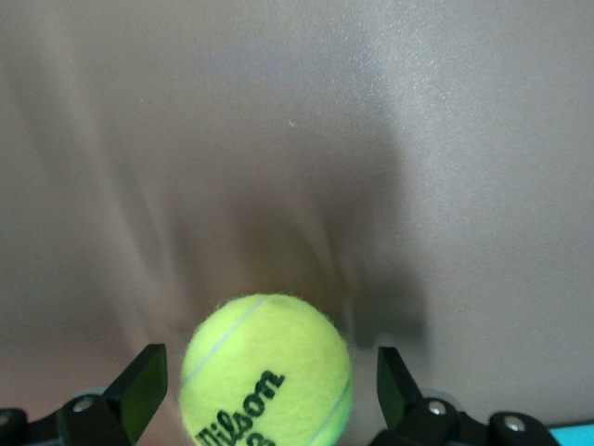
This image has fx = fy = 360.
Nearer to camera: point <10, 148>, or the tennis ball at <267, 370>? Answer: tennis ball at <267, 370>
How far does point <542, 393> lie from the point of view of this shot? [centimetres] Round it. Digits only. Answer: 17
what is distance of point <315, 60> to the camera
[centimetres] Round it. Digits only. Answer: 14
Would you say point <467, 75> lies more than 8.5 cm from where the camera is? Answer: Yes
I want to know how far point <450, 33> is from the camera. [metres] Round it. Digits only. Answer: 0.13
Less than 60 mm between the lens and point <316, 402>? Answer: No
